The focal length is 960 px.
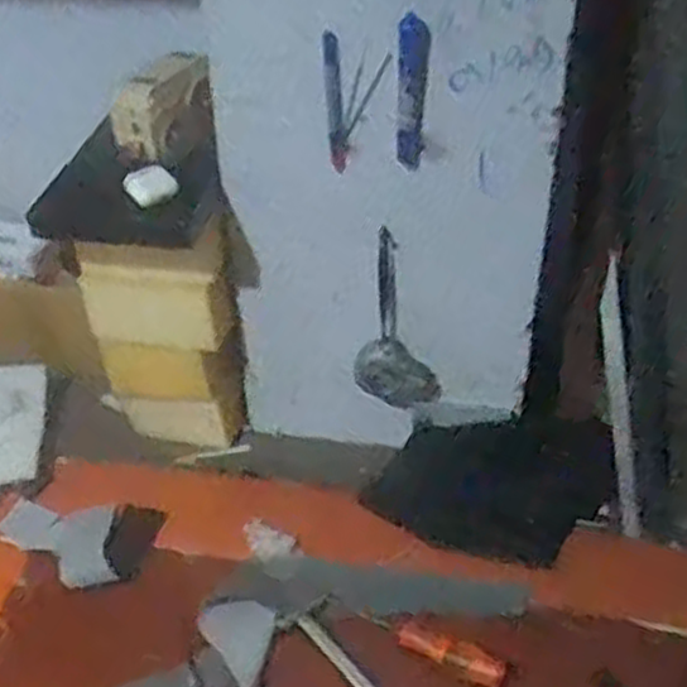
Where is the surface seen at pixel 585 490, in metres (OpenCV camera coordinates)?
(0.275, 0.168, 1.105)

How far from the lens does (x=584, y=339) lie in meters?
1.045

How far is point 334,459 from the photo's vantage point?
46.21 inches

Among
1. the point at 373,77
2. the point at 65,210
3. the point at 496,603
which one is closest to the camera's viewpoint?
the point at 373,77

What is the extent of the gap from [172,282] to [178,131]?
15.0 cm

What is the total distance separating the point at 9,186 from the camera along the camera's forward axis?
124.4 centimetres

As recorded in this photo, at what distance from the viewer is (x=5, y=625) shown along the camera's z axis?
95.2cm

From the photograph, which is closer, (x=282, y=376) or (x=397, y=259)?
(x=397, y=259)

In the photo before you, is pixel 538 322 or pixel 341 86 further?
pixel 538 322

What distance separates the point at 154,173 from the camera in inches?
34.77

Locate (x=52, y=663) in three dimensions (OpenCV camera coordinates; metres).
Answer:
(-0.277, 0.305, 0.891)

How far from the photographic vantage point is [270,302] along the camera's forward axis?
102.8 cm

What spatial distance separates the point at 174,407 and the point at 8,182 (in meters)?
0.401

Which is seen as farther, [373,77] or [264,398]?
[264,398]

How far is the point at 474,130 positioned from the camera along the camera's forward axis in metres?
0.879

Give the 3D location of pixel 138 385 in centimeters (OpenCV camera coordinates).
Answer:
(-23.4, 4.8, 108.4)

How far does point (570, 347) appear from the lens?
1.050 metres

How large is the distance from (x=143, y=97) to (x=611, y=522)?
68.6cm

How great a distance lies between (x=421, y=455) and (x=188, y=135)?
1.498ft

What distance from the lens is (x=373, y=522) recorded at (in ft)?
3.318

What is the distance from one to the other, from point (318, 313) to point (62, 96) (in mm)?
404

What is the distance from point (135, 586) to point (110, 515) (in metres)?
0.087

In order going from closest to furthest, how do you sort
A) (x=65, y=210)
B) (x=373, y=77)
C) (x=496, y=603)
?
(x=373, y=77)
(x=496, y=603)
(x=65, y=210)
